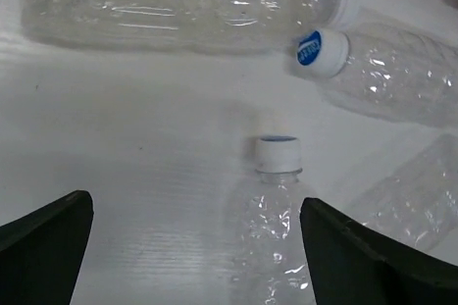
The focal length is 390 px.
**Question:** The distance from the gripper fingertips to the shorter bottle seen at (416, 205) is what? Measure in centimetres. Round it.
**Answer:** Roughly 33 cm.

